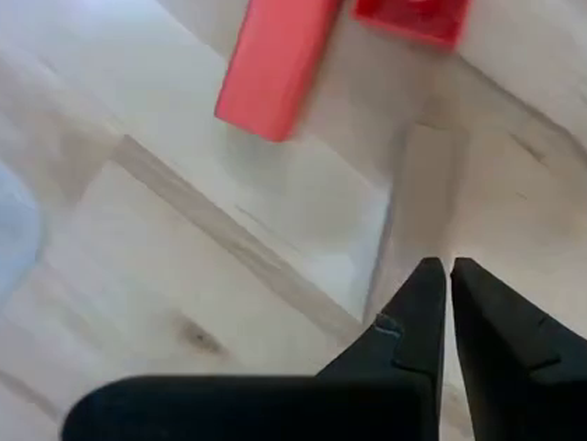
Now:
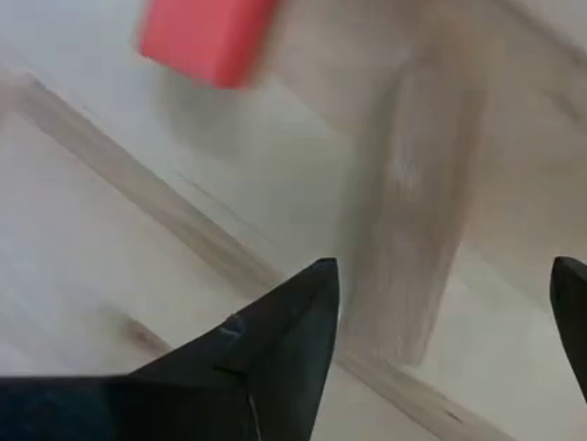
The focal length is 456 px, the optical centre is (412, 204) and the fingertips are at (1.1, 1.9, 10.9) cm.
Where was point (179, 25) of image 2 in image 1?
[246, 97]
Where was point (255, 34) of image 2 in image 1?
[300, 102]
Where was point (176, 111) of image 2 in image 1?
[236, 158]
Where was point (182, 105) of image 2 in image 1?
[241, 154]
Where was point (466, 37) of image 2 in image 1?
[453, 101]
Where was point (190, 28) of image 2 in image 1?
[254, 99]
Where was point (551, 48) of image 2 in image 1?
[516, 107]
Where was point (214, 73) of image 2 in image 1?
[271, 131]
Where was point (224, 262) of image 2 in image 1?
[269, 274]
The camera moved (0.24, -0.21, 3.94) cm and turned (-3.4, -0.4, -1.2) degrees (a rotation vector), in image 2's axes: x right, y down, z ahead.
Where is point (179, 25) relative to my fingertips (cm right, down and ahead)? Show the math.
Same point in image 1: (246, 97)
Lens distortion: small
Corrected for the turn = (246, 97) rotated by (3.4, 0.4, 1.2) degrees = (250, 65)
Shift in x = 250 − 179 = 71 px
Pixels from centre = 250 − 412 = -162 px
Depth = (focal length × move right − pixels from centre × move ahead) ÷ shift = (456 × 0.24 − (-162) × 3.94) ÷ 71 = (109.44 − (-638.28)) ÷ 71 = 747.72 ÷ 71 = 10.5 cm
Right of the camera = (x − centre x) × depth ÷ focal length = (179 − 412) × 10.5 ÷ 456 = -5.4 cm
Down from the camera = (y − centre y) × depth ÷ focal length = (25 − 204) × 10.5 ÷ 456 = -4.1 cm
Offset = (right, down, depth) − fingertips = (-5.4, -4.1, 10.5) − (1.1, 1.9, 10.9) = (-6.5, -6.0, -0.4) cm
Between the fingers? no
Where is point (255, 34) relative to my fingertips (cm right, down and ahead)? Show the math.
Same point in image 1: (300, 102)
Lens distortion: small
Corrected for the turn = (300, 102) rotated by (3.4, 0.4, 1.2) degrees = (304, 71)
Shift in x = 304 − 255 = 49 px
Pixels from centre = 304 − 412 = -108 px
Depth = (focal length × move right − pixels from centre × move ahead) ÷ shift = (456 × 0.24 − (-108) × 3.94) ÷ 49 = (109.44 − (-425.52)) ÷ 49 = 534.96 ÷ 49 = 10.9 cm
Right of the camera = (x − centre x) × depth ÷ focal length = (255 − 412) × 10.9 ÷ 456 = -3.8 cm
Down from the camera = (y − centre y) × depth ÷ focal length = (34 − 204) × 10.9 ÷ 456 = -4.1 cm
Offset = (right, down, depth) − fingertips = (-3.8, -4.1, 10.9) − (1.1, 1.9, 10.9) = (-4.9, -6.0, 0.0) cm
Between the fingers? no
